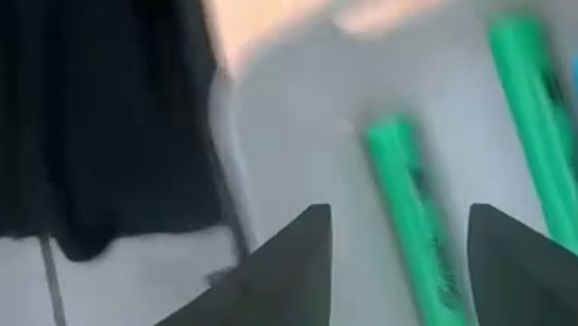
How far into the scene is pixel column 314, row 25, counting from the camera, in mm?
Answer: About 242 millimetres from the camera.
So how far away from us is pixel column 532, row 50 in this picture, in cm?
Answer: Its depth is about 17.3 centimetres.
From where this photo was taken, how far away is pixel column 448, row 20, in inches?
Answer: Approximately 8.0 inches.
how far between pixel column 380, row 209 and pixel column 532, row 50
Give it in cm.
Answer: The distance is about 9.5 centimetres.
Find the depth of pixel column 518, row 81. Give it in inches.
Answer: I'd say 6.9 inches.
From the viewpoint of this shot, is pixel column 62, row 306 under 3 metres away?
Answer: Yep
